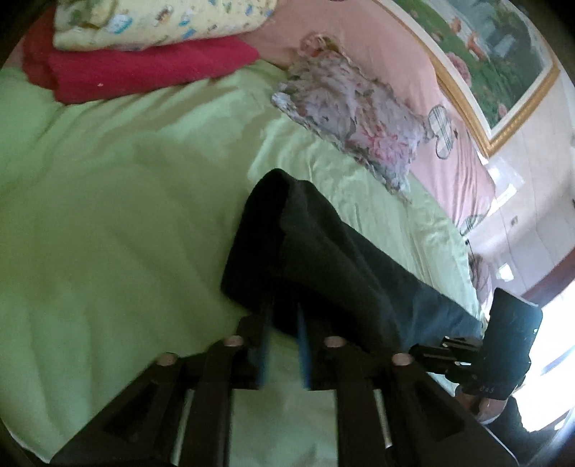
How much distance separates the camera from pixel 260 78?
41.2 centimetres

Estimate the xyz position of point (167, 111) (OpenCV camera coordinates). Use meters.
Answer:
(-0.129, -0.144, 0.191)

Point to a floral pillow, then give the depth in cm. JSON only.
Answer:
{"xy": [352, 119], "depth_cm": 43.5}

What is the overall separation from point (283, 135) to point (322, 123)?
0.585 ft

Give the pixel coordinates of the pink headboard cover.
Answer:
(395, 58)

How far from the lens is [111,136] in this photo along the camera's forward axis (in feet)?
0.435

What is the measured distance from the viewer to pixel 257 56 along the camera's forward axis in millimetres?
400

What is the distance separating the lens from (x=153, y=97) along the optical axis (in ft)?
0.629

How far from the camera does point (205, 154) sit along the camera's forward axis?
19.4 centimetres

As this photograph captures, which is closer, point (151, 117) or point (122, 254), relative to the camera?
point (122, 254)

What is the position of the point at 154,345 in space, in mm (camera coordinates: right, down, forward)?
(-69, 56, 95)

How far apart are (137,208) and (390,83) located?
2.126 feet

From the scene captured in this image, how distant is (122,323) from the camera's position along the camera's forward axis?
8.8 centimetres

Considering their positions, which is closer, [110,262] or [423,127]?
[110,262]

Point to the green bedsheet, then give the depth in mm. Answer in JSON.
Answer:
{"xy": [107, 216], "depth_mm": 110}

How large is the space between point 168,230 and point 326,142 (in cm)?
39.4

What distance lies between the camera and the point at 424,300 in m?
0.282

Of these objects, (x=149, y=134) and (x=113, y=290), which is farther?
(x=149, y=134)

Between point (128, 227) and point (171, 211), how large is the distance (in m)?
0.036

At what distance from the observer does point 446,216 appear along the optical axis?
0.766m
